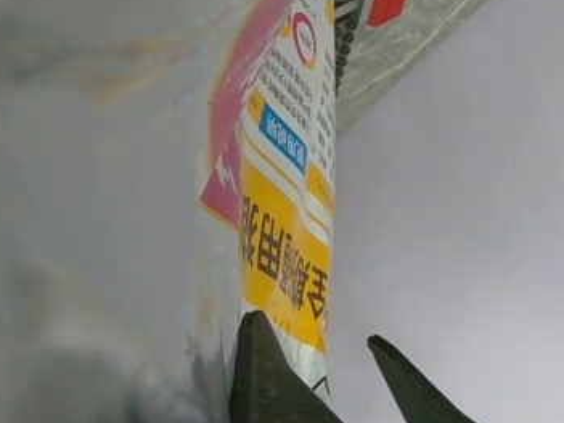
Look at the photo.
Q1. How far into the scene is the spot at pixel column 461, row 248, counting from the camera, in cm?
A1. 78.9

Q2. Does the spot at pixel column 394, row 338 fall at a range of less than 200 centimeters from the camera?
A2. Yes

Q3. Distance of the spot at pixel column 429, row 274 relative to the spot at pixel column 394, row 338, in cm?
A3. 8.7

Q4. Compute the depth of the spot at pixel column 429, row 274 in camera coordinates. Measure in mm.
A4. 802

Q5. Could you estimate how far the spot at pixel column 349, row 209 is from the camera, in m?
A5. 0.847

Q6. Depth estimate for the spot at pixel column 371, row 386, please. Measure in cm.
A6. 82.0

